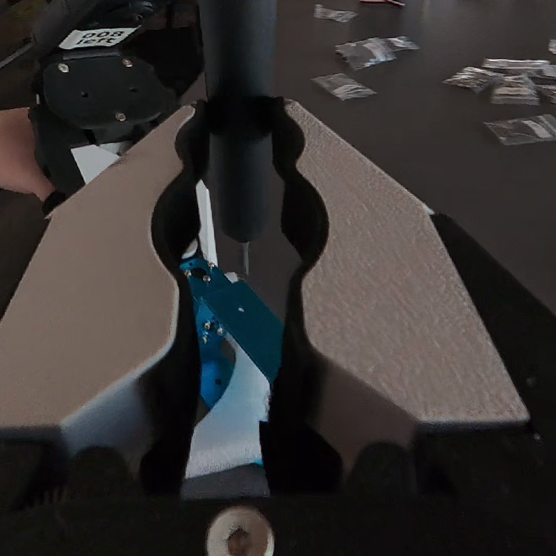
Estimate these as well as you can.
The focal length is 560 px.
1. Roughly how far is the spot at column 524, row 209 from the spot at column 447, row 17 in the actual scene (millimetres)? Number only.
429
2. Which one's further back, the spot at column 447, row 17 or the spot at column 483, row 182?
spot at column 447, row 17
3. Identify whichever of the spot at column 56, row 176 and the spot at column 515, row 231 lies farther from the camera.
spot at column 515, row 231
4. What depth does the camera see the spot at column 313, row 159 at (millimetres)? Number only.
108
